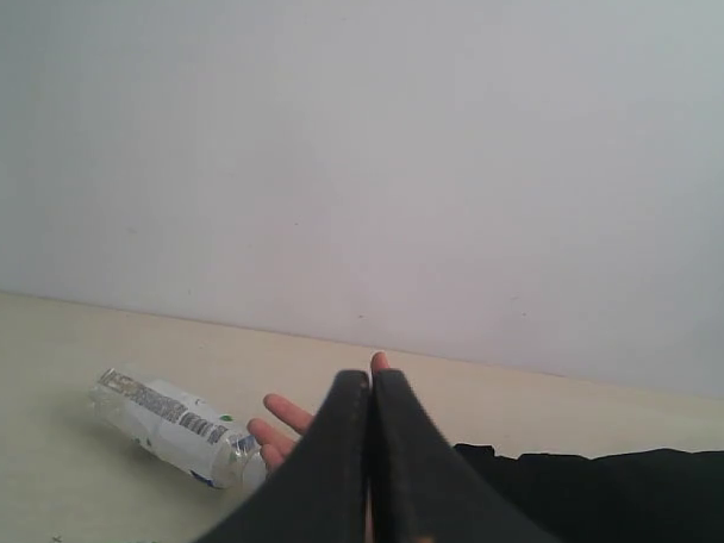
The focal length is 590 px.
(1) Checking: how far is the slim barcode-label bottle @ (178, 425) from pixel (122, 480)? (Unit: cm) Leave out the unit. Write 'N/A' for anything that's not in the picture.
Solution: 7.4
